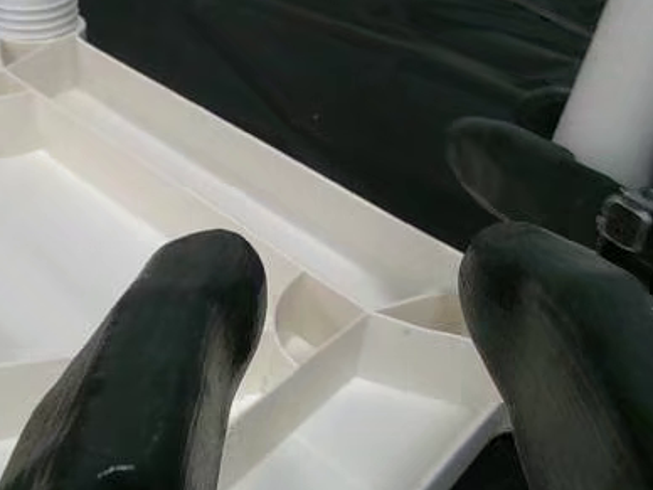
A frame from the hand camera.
What depth does the camera see the spot at x=510, y=202 at? In centimeters, please. Tell me briefly.
Roughly 19.9 centimetres from the viewpoint.
How far away does the spot at x=384, y=233 sit from the point where this was shot? In centimeters, please. Answer in a sentence.
Its depth is about 28.3 centimetres.
Order the spot at x=308, y=283 and the spot at x=625, y=51 by distance to the camera: which is closest? Tell me briefly.
Going with the spot at x=625, y=51.
Report the depth value at the spot at x=153, y=174. In centimeters, please. Tell me briefly.
Estimated at 29.3 centimetres.
From the spot at x=153, y=174, how far is the spot at x=510, y=202? In centimeters, please. Answer in a sentence.
I'd say 15.9 centimetres.
